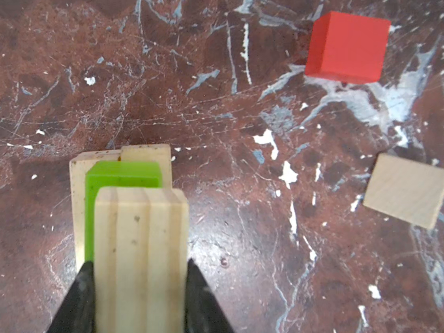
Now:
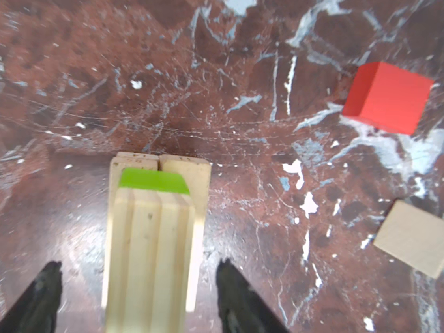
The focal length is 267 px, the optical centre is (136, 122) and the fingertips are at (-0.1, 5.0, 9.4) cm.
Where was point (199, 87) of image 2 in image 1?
[154, 72]
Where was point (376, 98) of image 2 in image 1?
[335, 50]
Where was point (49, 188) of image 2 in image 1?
[18, 202]
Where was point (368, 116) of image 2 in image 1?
[330, 70]
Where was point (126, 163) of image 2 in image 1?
[85, 161]
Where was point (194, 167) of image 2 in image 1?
[153, 153]
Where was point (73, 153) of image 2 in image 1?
[37, 162]
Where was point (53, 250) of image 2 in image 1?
[31, 266]
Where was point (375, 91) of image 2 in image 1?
[331, 43]
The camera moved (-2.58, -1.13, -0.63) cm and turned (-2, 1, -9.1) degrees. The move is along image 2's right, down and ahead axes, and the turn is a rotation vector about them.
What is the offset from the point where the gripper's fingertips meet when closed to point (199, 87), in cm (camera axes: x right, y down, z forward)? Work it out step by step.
Match in image 1: (154, 72)
Lens distortion: small
Without the rotation = (154, 72) rotated by (2, -1, 9.1) degrees = (158, 66)
Shift in x = 158 − 199 = -41 px
Pixels from centre = 158 − 136 = 22 px
Depth = (focal length × move right − pixels from centre × move ahead) ÷ shift = (267 × (-2.58) − 22 × (-0.63)) ÷ (-41) = (-688.86 − (-13.86)) ÷ (-41) = -675 ÷ (-41) = 16.5 cm
Right of the camera ≈ 3.9 cm
Down from the camera ≈ -2.0 cm
Offset = (right, down, depth) − fingertips = (3.9, -2.0, 16.5) − (-0.1, 5.0, 9.4) = (4.0, -7.0, 7.1) cm
Between the fingers? no
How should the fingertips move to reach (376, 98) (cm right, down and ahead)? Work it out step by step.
Match in image 1: (335, 50)
Lens distortion: small
Without the rotation = (335, 50) rotated by (2, -1, 9.1) degrees = (339, 73)
Shift in x = 339 − 376 = -37 px
Pixels from centre = 339 − 136 = 203 px
Depth = (focal length × move right − pixels from centre × move ahead) ÷ shift = (267 × (-2.58) − 203 × (-0.63)) ÷ (-37) = (-688.86 − (-127.89)) ÷ (-37) = -560.97 ÷ (-37) = 15.2 cm
Right of the camera = (x − centre x) × depth ÷ focal length = (376 − 136) × 15.2 ÷ 267 = 13.7 cm
Down from the camera = (y − centre y) × depth ÷ focal length = (98 − 122) × 15.2 ÷ 267 = -1.4 cm
Offset = (right, down, depth) − fingertips = (13.7, -1.4, 15.2) − (-0.1, 5.0, 9.4) = (13.8, -6.4, 5.8) cm
Between the fingers? no
